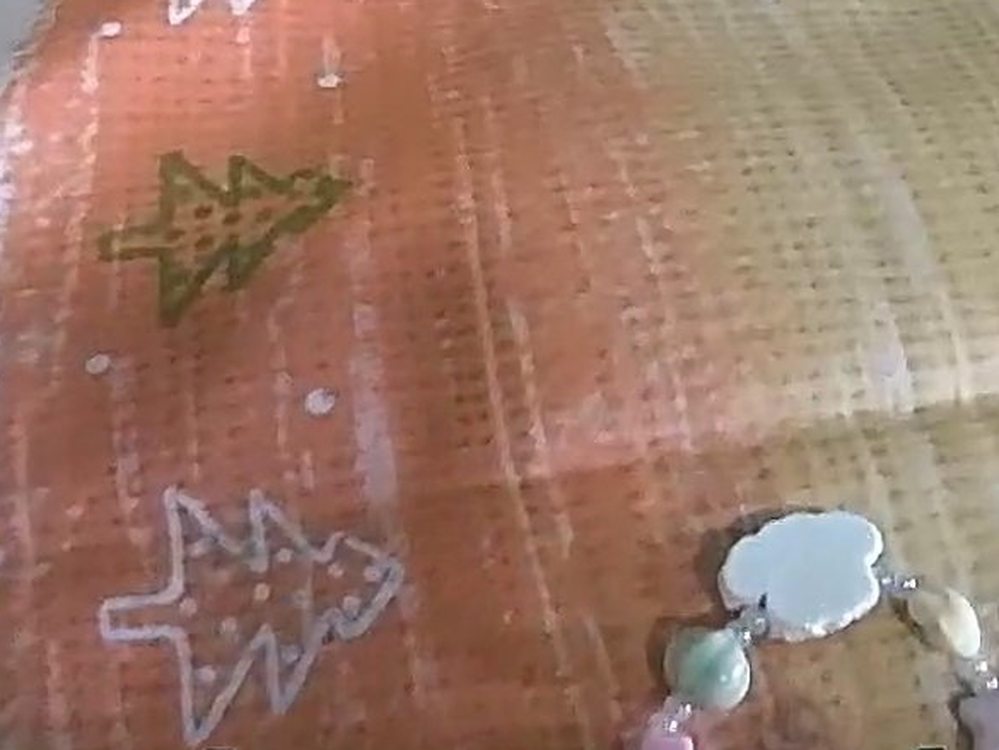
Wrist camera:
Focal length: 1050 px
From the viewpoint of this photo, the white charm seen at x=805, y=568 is 14.0 cm away.
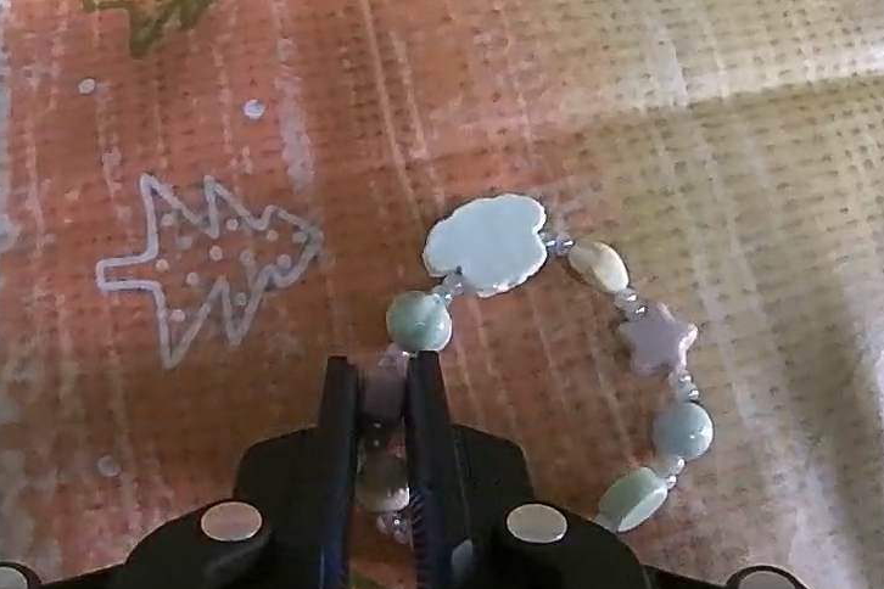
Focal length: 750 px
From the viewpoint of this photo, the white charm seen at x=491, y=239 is 13.3 cm away.
